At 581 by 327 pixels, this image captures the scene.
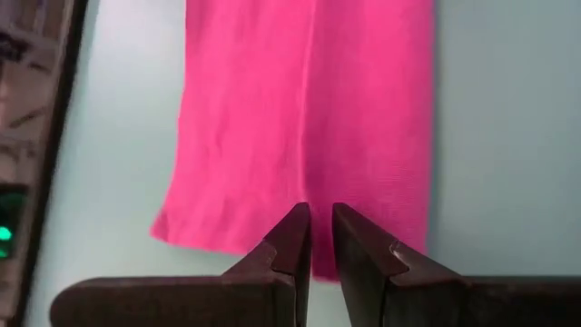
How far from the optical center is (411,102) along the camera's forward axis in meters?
0.133

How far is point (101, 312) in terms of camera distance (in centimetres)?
3.7

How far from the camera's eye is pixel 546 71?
0.368ft

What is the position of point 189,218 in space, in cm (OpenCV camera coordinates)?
(-7.1, 3.5, 20.0)

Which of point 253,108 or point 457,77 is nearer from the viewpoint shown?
point 457,77

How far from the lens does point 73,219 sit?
1.043 feet

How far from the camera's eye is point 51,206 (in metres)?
0.356

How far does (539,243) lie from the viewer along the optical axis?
0.101 m

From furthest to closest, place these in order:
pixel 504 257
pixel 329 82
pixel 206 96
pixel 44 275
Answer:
pixel 44 275 → pixel 206 96 → pixel 329 82 → pixel 504 257

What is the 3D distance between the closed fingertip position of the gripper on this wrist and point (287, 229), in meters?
0.030

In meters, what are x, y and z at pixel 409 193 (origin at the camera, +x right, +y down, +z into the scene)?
(0.050, 0.011, 0.126)

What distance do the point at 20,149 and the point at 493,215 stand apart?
3.693 meters

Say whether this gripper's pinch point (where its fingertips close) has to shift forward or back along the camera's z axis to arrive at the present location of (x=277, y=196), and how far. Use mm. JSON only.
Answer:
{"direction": "forward", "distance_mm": 52}

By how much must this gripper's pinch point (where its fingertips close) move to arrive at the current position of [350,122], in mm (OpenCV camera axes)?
(18, -41, 35)

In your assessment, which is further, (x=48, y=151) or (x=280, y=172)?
(x=48, y=151)

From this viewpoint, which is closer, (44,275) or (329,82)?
(329,82)

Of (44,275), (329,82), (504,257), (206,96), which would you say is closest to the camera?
(504,257)

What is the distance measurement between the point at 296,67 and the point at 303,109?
31 millimetres

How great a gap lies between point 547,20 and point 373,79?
0.070 meters

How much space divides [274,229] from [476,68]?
11.2cm

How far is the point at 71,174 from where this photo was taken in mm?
347

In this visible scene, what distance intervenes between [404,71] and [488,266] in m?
0.089

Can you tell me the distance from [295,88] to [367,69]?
4.1 cm

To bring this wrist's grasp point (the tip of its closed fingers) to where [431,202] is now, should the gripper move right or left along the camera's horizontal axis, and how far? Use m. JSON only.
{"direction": "right", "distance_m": 0.048}

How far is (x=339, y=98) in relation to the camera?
149 millimetres

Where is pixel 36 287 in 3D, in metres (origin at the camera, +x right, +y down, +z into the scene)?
(-0.287, 0.135, 0.326)

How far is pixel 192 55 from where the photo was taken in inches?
9.04
